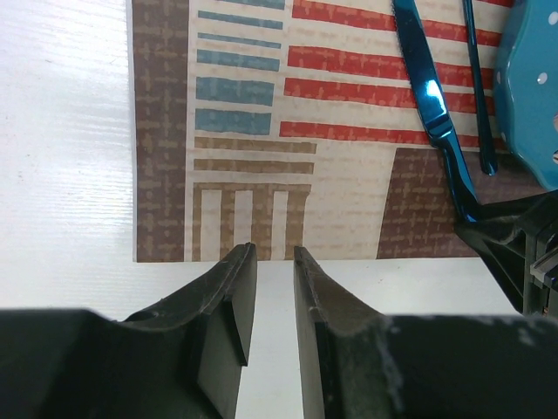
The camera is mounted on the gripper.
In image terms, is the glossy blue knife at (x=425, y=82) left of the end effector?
no
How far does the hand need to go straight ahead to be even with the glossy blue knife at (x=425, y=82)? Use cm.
around 12.7 centimetres
